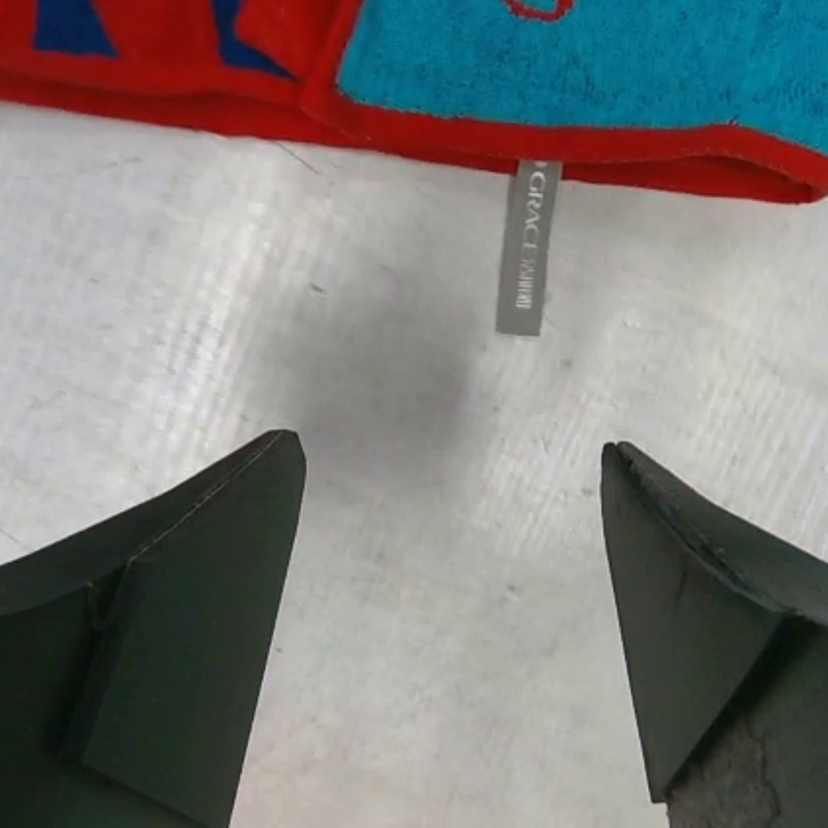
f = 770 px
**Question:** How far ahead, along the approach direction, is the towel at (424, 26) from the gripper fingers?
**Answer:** 0.108 meters.

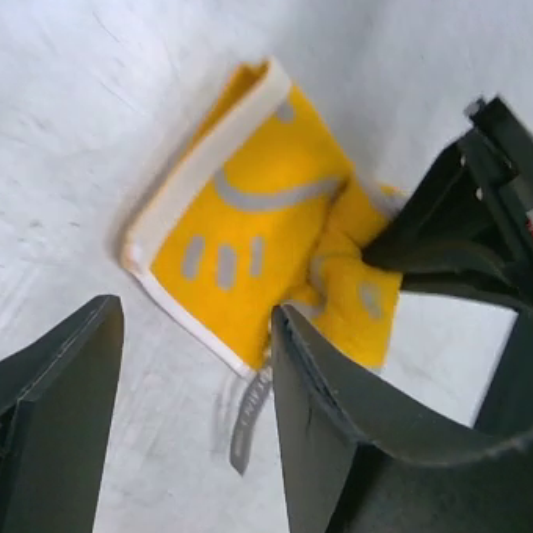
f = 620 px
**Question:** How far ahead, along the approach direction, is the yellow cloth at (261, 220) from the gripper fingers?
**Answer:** 0.120 meters.

